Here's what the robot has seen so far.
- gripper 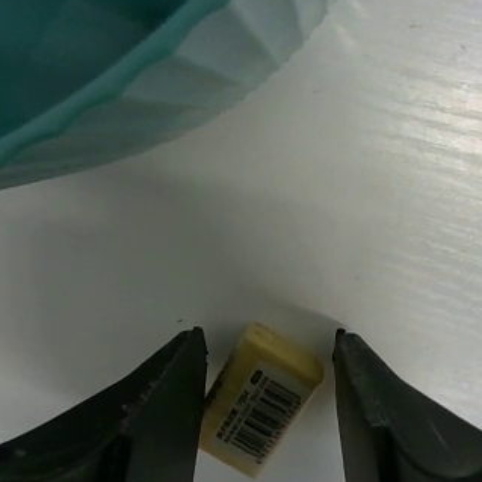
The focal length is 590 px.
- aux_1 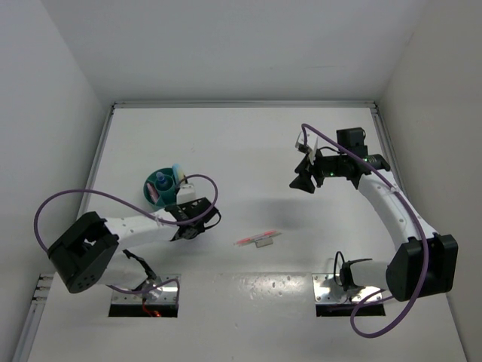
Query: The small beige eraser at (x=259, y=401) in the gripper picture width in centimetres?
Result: approx. 2.1 cm
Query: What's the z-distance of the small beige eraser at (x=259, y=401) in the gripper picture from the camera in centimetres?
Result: approx. 14.0 cm
